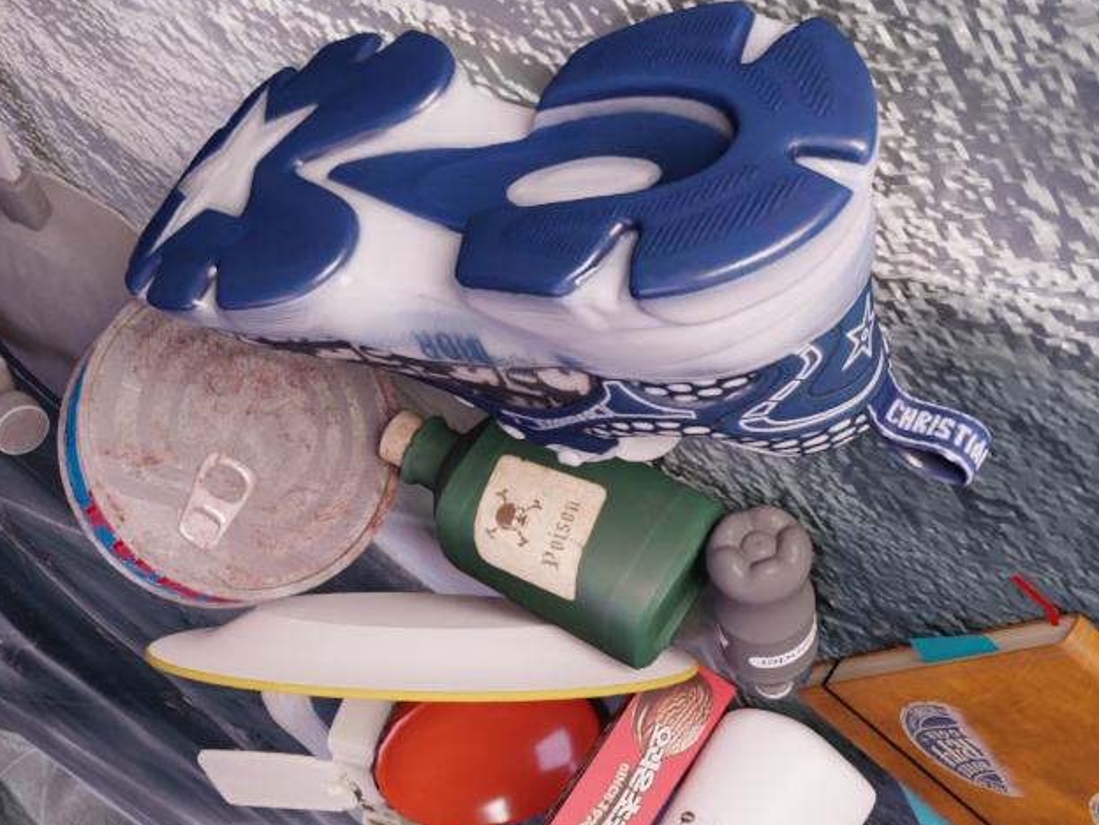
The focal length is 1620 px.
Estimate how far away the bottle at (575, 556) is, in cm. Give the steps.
Edges: (404, 443), (697, 597)
Actual size parallel to the image plane ~ 12.5 cm
Size in the image = sqrt((697 - 404)**2 + (597 - 443)**2) = 331 px
Distance = focal length * actual size / size in the image = 1620 * 12.5 / 331 = 61.2 cm
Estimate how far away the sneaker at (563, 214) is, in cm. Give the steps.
Edges: (130, 257), (985, 452)
Actual size parallel to the image plane ~ 25.5 cm
Size in the image = sqrt((985 - 130)**2 + (452 - 257)**2) = 877 px
Distance = focal length * actual size / size in the image = 1620 * 25.5 / 877 = 47.1 cm
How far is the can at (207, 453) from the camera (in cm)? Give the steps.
Edges: (60, 472), (397, 472)
Actual size parallel to the image plane ~ 13.4 cm
Size in the image = 397 - 60 = 337 px
Distance = focal length * actual size / size in the image = 1620 * 13.4 / 337 = 64.4 cm
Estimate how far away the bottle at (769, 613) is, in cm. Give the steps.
Edges: (756, 506), (769, 698)
Actual size parallel to the image plane ~ 7.1 cm
Size in the image = sqrt((769 - 756)**2 + (698 - 506)**2) = 192 px
Distance = focal length * actual size / size in the image = 1620 * 7.1 / 192 = 59.9 cm
